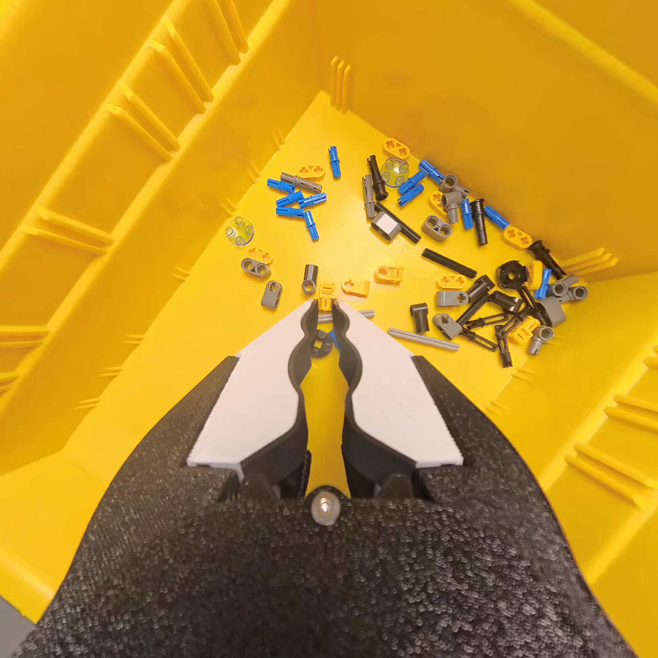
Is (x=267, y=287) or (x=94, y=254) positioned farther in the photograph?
(x=267, y=287)

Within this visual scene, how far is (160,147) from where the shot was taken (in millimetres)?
104

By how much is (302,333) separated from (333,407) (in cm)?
6.9

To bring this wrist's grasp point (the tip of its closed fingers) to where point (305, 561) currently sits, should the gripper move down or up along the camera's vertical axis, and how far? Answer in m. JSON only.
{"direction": "down", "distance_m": 0.052}

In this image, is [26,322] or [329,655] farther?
[26,322]

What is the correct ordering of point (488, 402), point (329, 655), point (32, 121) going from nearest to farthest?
point (329, 655), point (32, 121), point (488, 402)

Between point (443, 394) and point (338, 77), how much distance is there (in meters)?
0.159

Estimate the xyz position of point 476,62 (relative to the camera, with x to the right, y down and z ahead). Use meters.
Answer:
(0.053, -0.096, 0.100)

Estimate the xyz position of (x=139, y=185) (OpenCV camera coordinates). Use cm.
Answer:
(-7.5, -5.7, 11.0)

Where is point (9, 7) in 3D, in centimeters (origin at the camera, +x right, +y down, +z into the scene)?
(-7.1, -7.2, 6.2)

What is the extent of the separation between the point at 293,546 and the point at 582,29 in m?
0.147

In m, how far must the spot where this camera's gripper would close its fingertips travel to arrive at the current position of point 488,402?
0.104

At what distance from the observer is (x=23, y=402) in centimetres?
12.4

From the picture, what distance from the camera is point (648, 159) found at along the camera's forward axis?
0.092 m

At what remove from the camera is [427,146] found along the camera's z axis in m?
0.144

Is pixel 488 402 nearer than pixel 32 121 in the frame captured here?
No

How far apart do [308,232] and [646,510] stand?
0.168 m

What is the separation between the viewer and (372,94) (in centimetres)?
13.8

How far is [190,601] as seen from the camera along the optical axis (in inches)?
1.61

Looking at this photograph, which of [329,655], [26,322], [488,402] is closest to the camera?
[329,655]

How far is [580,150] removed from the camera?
4.02 inches

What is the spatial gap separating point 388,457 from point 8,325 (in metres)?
0.140

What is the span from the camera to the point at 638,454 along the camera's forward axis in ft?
0.291

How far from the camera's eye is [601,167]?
0.335 ft

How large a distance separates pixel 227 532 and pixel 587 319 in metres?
0.174

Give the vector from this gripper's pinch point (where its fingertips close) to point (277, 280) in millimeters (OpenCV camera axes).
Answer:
(-30, -13, 6)

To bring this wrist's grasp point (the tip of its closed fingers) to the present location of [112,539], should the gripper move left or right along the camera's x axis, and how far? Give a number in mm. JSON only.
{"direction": "left", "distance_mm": 40}
